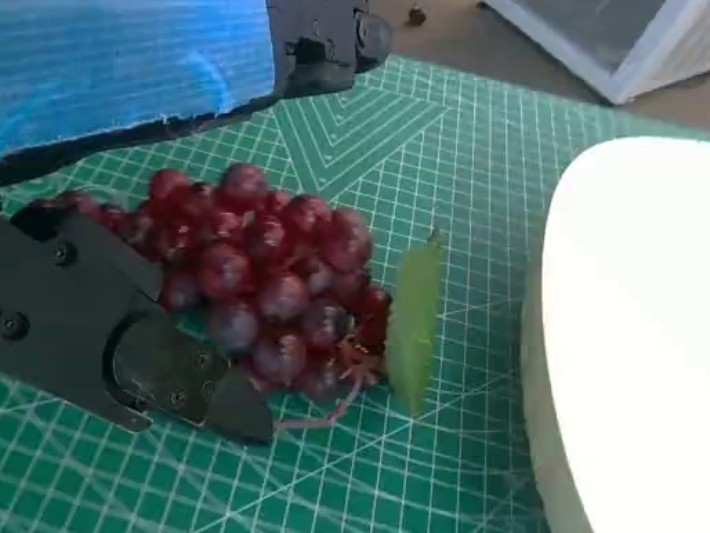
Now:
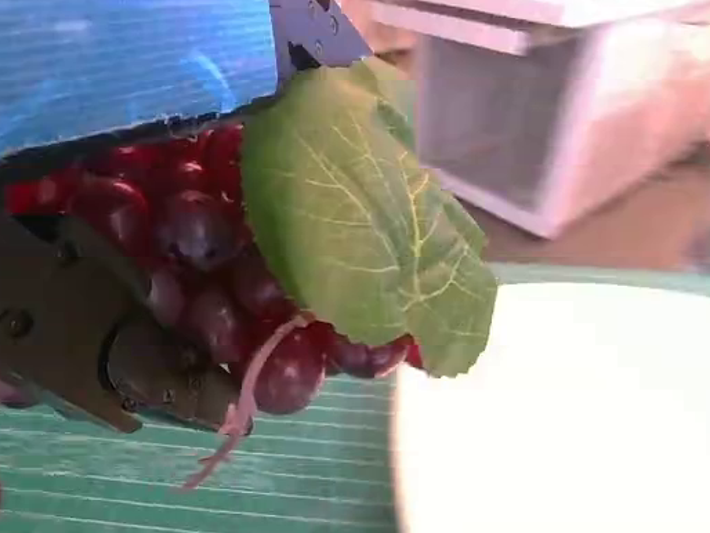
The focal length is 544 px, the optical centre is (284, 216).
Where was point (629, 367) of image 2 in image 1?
out of view
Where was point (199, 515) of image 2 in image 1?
hidden
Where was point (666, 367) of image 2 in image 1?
out of view
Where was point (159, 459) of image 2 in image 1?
hidden
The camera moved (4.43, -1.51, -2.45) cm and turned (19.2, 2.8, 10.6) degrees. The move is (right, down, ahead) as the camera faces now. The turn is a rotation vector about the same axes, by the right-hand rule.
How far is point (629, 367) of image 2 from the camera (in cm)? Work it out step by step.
In image 1: out of view, so can't triangulate
Depth ≈ 28.3 cm
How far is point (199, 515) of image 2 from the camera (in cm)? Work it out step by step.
In image 1: hidden, so can't triangulate
Depth ≈ 22.7 cm
